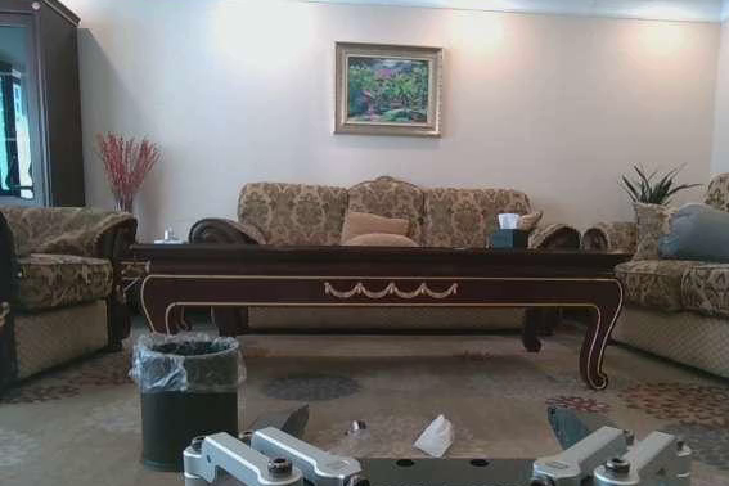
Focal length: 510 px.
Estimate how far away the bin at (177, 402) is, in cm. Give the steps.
Real size ≈ 20.6 cm
Edge pixels: (142, 402), (237, 402)
Apparent size = 237 - 142 = 95 px
Distance from the camera = focal length · real size / apparent size = 510 · 20.6 / 95 = 110.6 cm
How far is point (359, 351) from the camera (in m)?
2.501
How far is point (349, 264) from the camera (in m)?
1.722
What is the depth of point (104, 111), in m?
3.631
